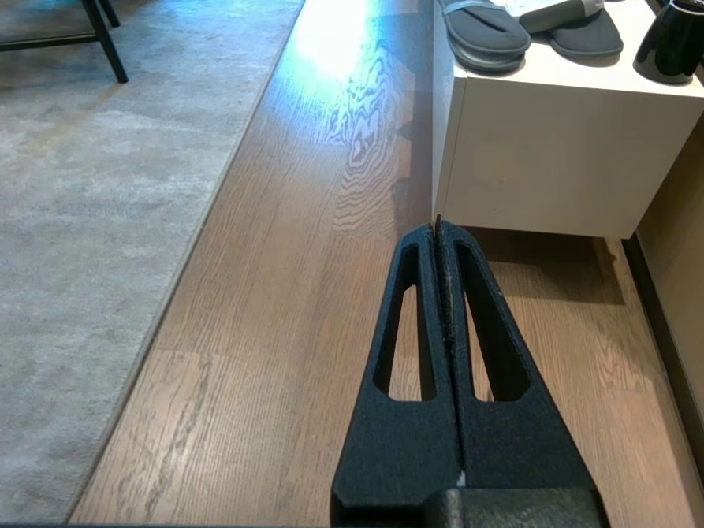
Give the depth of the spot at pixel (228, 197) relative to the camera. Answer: The z-distance from the camera to the spot at pixel (228, 197) is 112.4 cm.
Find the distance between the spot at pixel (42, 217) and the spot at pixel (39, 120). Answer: Measured in 3D, the distance from the spot at pixel (42, 217) to the spot at pixel (39, 120) is 36.9 cm.
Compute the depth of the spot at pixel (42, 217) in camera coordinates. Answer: In this image, the depth of the spot at pixel (42, 217) is roughly 108.5 cm.
